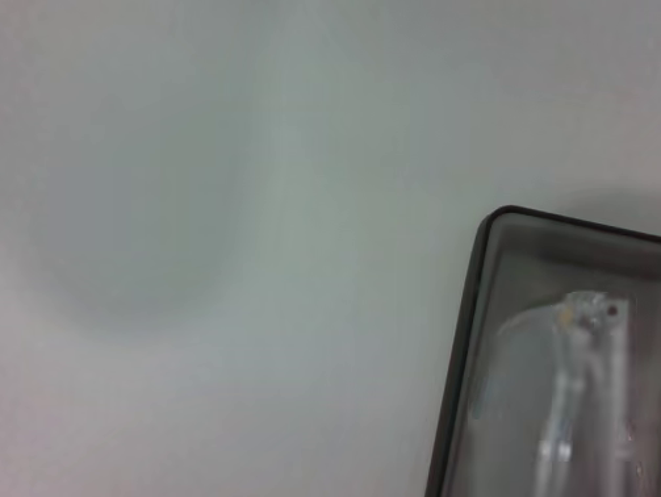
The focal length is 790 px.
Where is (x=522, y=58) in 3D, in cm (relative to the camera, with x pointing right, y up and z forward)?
(6.7, 6.6, 27.9)

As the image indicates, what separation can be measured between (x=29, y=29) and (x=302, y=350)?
0.495 feet

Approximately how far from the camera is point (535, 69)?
0.915ft

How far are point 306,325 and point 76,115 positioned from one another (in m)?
0.111

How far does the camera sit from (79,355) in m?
0.281

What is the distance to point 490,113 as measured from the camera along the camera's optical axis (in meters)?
0.278

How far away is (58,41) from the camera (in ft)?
0.928

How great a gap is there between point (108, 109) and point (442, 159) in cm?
12.0

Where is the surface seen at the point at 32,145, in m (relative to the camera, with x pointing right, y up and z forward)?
(-0.106, 0.037, 0.282)

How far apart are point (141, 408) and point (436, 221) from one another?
0.123 meters

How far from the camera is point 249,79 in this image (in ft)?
0.911

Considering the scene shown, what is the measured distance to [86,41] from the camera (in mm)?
282

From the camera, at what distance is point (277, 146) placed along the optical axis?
27.8 centimetres

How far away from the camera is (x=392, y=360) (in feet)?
0.933
